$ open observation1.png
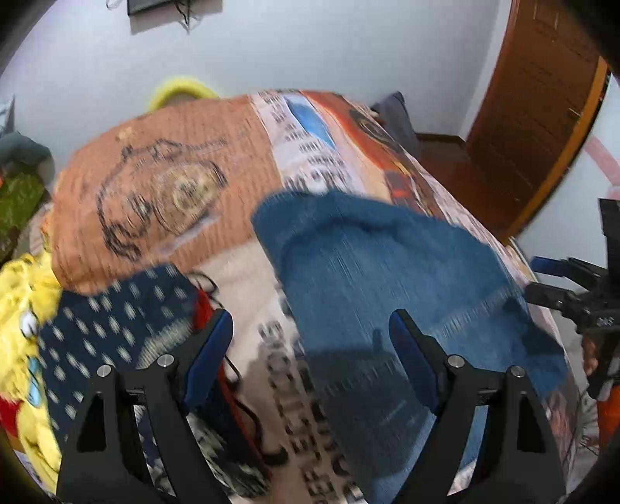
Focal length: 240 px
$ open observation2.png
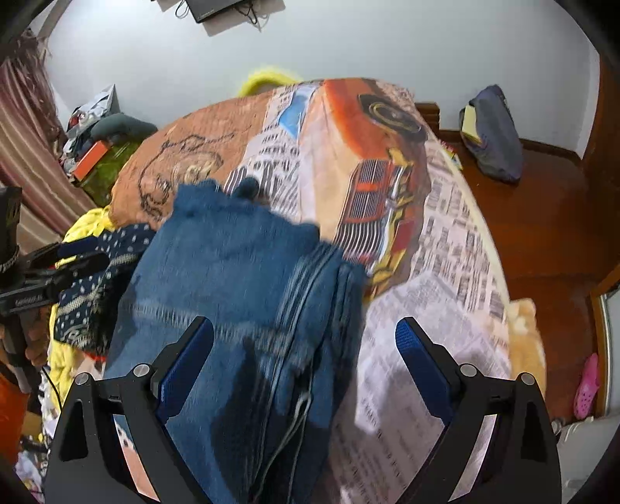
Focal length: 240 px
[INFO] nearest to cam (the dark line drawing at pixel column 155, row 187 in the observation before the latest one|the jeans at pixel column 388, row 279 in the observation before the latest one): jeans
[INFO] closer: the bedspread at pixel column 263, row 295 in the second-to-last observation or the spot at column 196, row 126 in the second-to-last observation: bedspread at pixel column 263, row 295 in the second-to-last observation
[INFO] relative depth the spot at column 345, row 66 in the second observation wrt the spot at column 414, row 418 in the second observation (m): 0.733
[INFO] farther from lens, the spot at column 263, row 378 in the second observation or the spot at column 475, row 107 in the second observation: spot at column 475, row 107 in the second observation
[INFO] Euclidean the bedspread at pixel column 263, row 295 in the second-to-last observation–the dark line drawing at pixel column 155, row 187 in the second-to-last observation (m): 0.237
